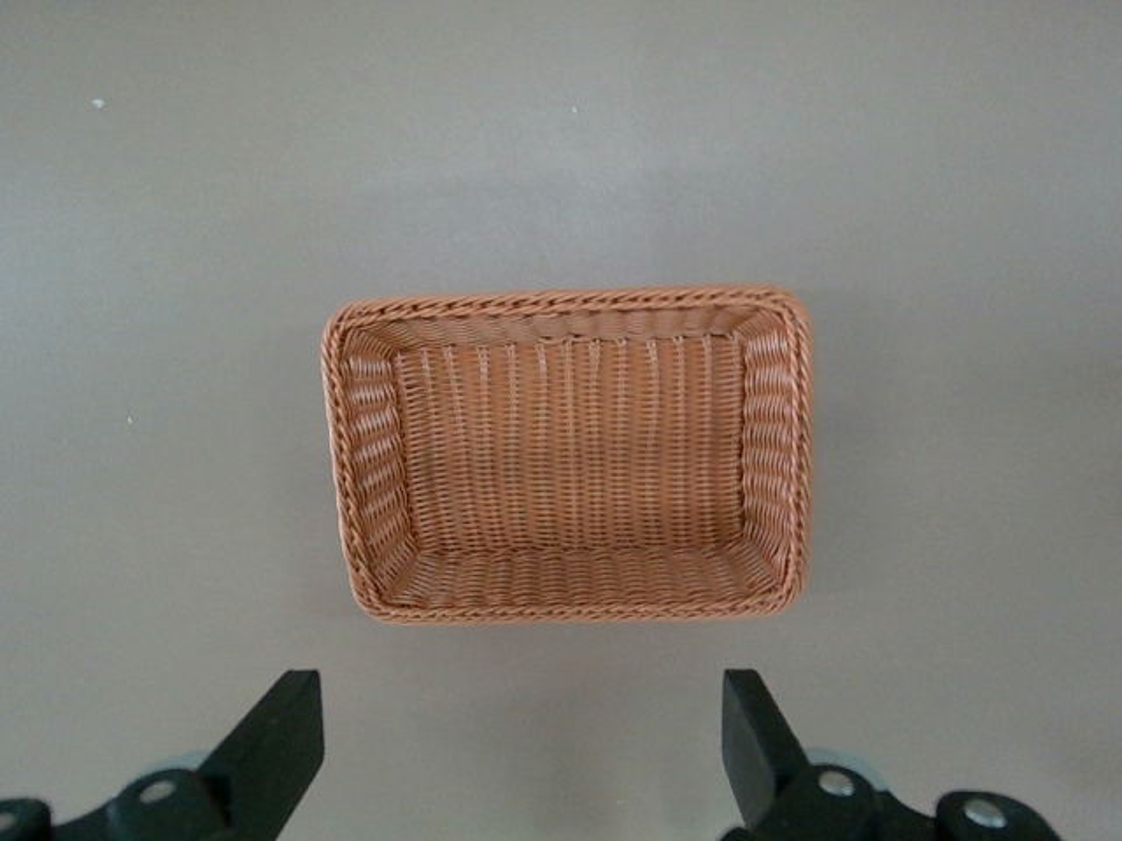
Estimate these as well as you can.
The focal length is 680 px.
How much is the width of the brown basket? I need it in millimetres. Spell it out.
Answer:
two hundred thirty-nine millimetres
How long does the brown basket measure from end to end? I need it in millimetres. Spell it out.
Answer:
three hundred thirty-nine millimetres
